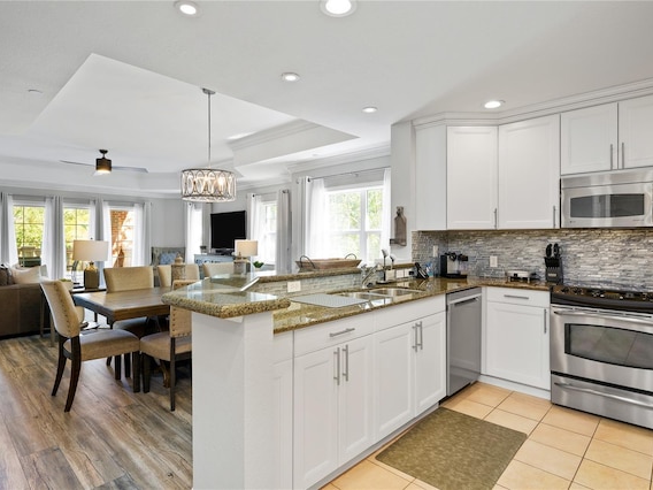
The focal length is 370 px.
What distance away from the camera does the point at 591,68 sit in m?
2.53

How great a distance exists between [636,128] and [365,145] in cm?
260

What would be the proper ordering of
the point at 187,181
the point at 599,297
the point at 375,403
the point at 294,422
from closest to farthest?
the point at 294,422
the point at 375,403
the point at 599,297
the point at 187,181

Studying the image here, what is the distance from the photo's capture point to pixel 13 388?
10.6 ft

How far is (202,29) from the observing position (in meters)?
1.98

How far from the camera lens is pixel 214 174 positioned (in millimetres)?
4308

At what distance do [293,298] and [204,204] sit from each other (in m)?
6.71

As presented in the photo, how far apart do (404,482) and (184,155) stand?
5911 millimetres

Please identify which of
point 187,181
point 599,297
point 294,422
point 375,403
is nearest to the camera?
point 294,422

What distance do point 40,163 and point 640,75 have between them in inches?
343

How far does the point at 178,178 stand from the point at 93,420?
6415mm

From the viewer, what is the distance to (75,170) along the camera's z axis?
7.36 meters

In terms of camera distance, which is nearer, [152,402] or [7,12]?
[7,12]

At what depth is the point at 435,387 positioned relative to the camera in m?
2.76

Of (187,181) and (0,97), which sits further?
(187,181)

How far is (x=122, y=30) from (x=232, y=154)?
4.13m

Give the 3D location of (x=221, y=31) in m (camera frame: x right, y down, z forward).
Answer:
(-0.57, -1.15, 2.01)

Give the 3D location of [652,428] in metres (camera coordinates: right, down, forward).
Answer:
(2.21, 1.24, 2.54)

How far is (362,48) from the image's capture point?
2.21m

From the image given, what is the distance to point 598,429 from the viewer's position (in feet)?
8.58

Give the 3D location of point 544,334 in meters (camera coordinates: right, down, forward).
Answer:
(1.77, 0.72, 3.03)

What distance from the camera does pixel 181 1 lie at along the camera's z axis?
68.7 inches

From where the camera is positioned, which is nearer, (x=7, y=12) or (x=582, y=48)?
(x=7, y=12)
